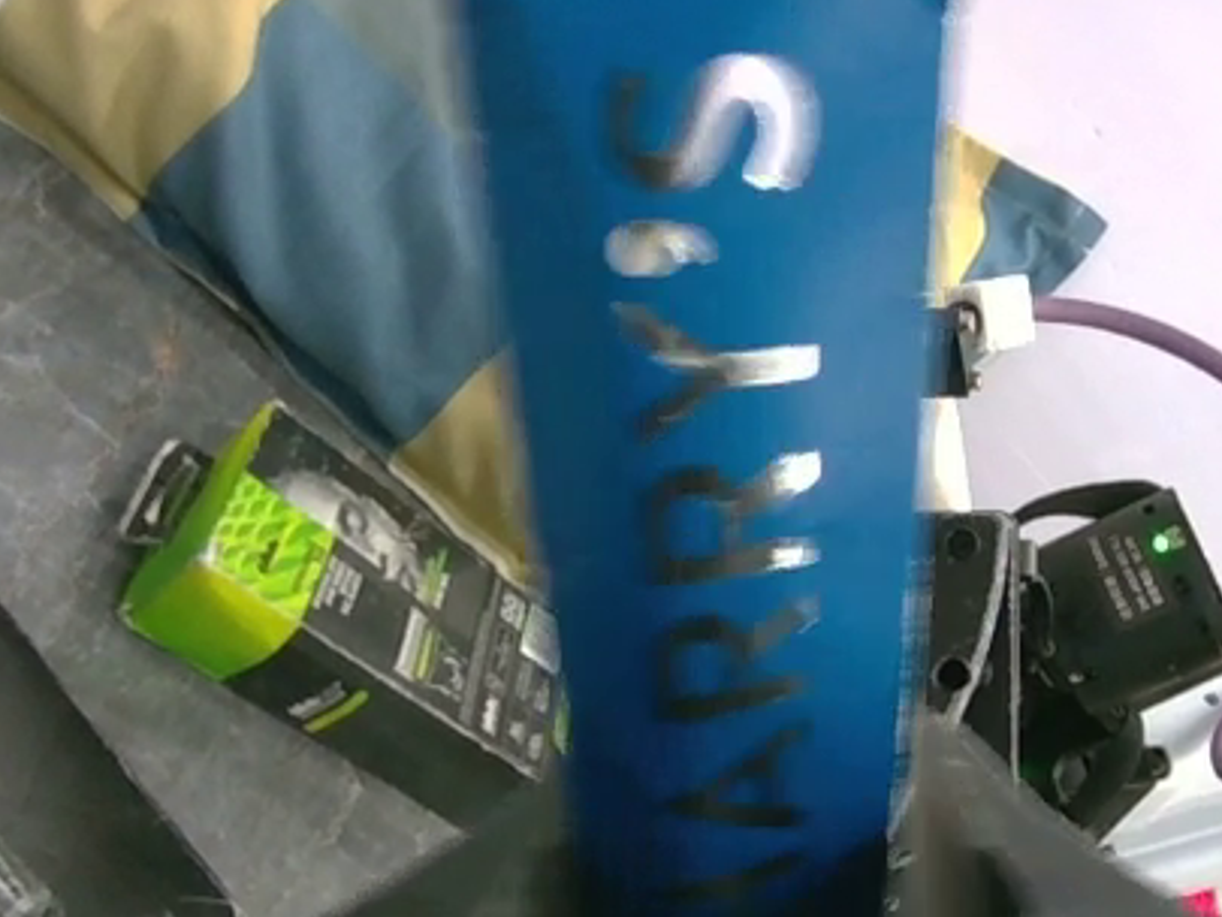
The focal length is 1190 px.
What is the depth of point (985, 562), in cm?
27.7
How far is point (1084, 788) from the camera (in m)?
0.404
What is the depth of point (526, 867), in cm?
9.3
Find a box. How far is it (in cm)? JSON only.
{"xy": [300, 577], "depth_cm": 45.0}
